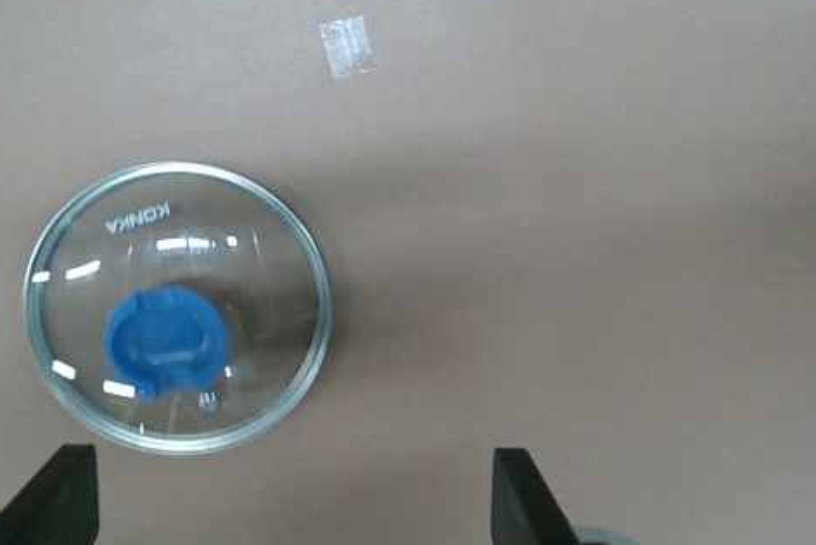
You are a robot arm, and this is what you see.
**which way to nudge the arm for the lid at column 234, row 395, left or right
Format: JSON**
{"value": "left"}

